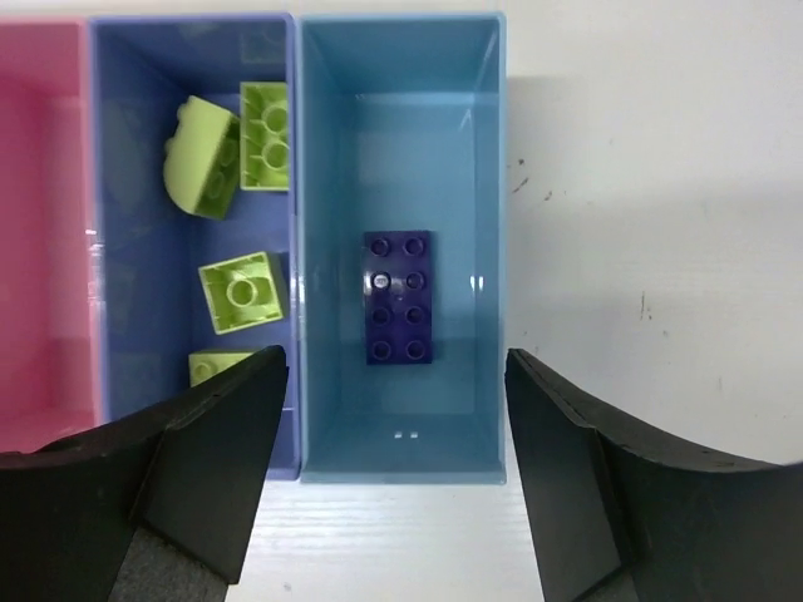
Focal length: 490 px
<question>Turning the picture 90 degrees anticlockwise into portrait, which half would hold the yellow-green lego at (244, 287), the bottom or top?</question>
<answer>Bottom</answer>
<question>In the camera image, which way should you not move to go from the purple brick at (397, 266) toward the yellow-green lego at (244, 287), right or left?</question>
<answer>Right</answer>
